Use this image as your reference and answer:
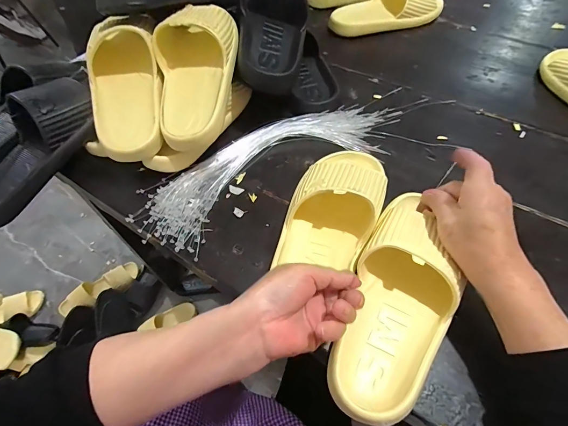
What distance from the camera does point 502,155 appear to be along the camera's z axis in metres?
0.46

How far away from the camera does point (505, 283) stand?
257 mm

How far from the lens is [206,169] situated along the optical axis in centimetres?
41.4

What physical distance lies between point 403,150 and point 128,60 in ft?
1.36

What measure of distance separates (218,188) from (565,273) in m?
0.41

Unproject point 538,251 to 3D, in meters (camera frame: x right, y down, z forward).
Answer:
(0.292, 0.044, 0.365)

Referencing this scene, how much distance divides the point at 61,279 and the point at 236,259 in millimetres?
1379

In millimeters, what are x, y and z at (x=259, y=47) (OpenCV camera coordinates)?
(-36, -232, 437)

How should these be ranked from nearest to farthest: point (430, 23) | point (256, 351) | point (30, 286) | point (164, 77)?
point (256, 351), point (164, 77), point (430, 23), point (30, 286)

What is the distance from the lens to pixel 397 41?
0.66 meters

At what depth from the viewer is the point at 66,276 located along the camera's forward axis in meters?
1.35

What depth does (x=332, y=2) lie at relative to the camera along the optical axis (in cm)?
69.6

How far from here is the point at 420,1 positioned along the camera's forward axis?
24.63 inches

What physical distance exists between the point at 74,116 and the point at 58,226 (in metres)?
1.38

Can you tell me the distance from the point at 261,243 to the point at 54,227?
157.8 cm

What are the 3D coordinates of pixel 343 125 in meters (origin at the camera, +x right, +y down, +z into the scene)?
(0.090, -0.133, 0.476)

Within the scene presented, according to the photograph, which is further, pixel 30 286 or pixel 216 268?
pixel 30 286

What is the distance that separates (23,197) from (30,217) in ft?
4.73

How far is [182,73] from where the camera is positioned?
41.6 centimetres

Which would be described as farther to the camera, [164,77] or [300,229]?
[164,77]

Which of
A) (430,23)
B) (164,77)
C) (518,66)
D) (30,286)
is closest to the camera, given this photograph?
(164,77)

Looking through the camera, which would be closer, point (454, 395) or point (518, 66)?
point (454, 395)

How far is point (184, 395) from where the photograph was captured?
235mm
